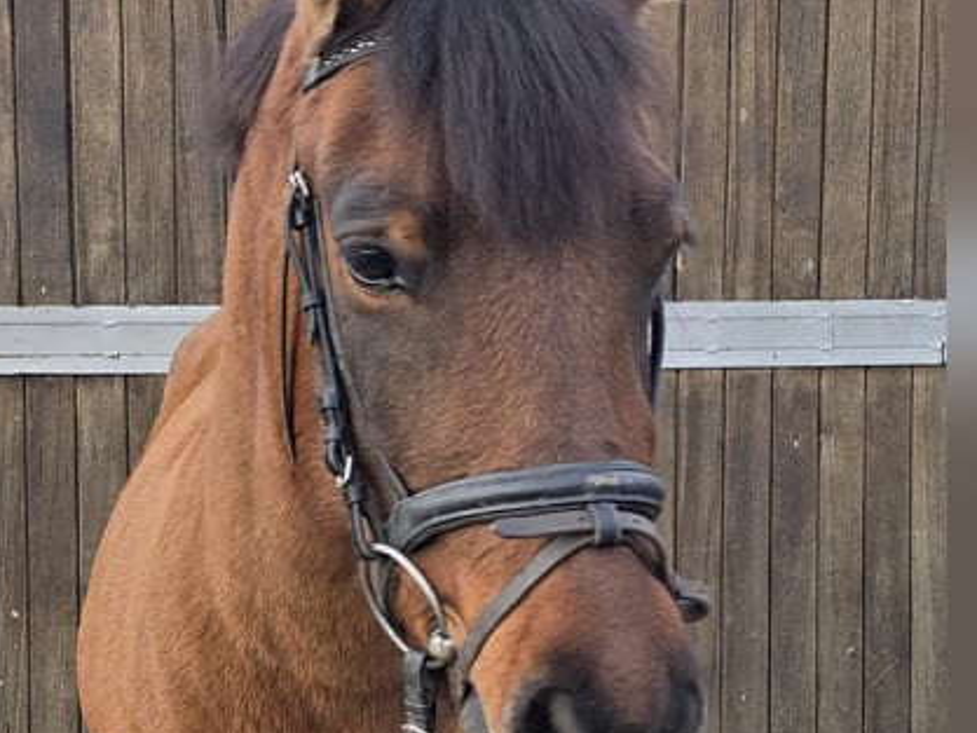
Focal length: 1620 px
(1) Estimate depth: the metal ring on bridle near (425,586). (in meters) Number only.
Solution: 0.889
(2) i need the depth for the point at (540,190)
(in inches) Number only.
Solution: 34.3
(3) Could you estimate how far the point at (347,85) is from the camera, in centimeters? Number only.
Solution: 93.5
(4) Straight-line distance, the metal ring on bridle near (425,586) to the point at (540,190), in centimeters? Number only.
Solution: 22.5
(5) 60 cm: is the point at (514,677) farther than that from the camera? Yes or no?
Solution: Yes
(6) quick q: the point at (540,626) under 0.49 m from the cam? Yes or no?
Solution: No
